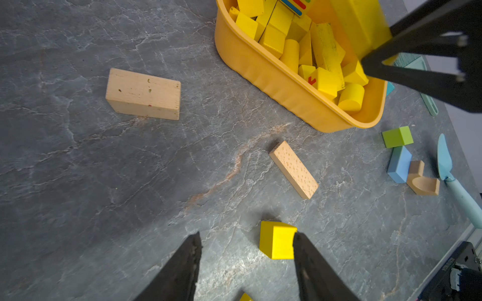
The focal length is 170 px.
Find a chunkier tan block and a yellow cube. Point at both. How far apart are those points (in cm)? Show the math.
Chunkier tan block: at (283, 156), depth ≈ 21.6 cm
Yellow cube: at (248, 25), depth ≈ 19.6 cm
Gap across the image ≈ 14.9 cm
Depth gap = 21.6 - 19.6 = 2.0 cm
Distance = √(gap across the image² + depth gap²) = √(14.9² + 2.0²) = 15.0 cm
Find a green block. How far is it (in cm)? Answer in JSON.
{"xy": [397, 137], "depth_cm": 29.7}
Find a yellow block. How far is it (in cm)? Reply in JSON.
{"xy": [277, 235], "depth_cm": 17.6}
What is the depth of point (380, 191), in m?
0.289
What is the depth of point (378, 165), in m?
0.300
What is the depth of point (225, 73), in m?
0.224
